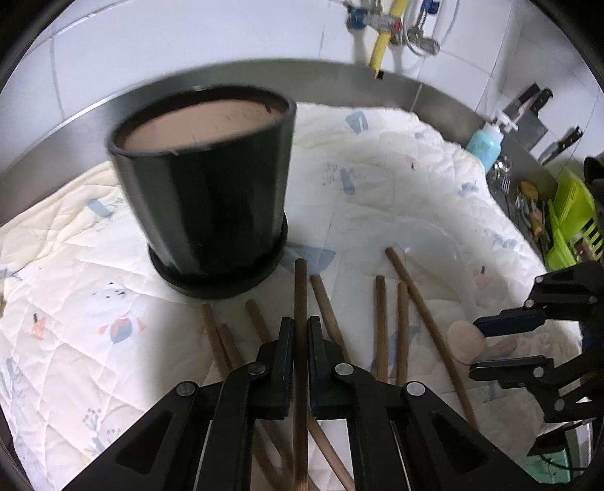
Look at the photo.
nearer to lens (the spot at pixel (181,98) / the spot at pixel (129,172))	The spot at pixel (129,172).
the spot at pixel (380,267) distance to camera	18.8 cm.
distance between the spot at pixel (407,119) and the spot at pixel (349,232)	36.0 cm.
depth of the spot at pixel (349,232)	20.4 cm.
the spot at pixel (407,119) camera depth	37.8 cm.
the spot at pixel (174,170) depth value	7.3 cm.
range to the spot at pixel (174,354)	12.6 cm.
